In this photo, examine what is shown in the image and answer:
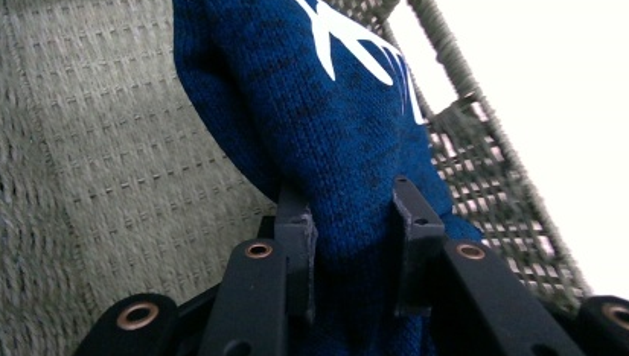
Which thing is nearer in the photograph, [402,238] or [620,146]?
[402,238]

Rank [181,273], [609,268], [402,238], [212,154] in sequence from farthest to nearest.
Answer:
[609,268] → [212,154] → [181,273] → [402,238]

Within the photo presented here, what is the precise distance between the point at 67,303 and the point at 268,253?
7.41 inches

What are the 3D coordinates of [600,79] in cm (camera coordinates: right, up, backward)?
(34.7, 11.9, -39.6)

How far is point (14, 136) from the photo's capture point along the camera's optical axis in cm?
19.9

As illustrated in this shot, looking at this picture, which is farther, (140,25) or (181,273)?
(140,25)

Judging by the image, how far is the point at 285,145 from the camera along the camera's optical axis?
89mm

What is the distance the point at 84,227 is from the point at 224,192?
3.78 inches

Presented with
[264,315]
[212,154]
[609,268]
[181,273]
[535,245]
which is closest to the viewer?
[264,315]

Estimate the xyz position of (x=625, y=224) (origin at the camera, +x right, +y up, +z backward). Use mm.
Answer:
(329, -49, -347)

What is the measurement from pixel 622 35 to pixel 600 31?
0.035 meters

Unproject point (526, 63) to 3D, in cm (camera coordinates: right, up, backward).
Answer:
(24.1, 13.1, -37.2)

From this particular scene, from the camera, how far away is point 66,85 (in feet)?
0.807

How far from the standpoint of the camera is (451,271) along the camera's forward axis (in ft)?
0.219

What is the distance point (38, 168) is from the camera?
21.2 centimetres

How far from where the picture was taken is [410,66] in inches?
13.07

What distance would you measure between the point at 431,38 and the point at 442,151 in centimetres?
7.6

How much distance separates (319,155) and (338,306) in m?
0.041

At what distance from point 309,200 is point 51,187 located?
215mm

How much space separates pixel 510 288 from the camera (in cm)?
6.0

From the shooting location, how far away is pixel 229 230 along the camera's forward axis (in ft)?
0.809

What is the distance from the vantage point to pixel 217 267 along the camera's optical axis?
23.9 cm
